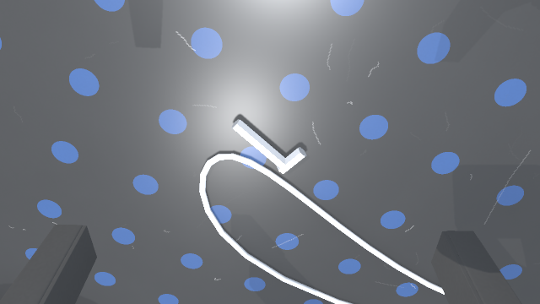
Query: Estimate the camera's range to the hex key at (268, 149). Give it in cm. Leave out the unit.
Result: 18.6
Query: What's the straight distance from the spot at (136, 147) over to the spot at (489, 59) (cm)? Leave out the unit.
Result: 16.4
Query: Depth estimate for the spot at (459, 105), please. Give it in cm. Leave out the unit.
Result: 17.6
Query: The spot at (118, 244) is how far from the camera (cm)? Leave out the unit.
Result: 23.0
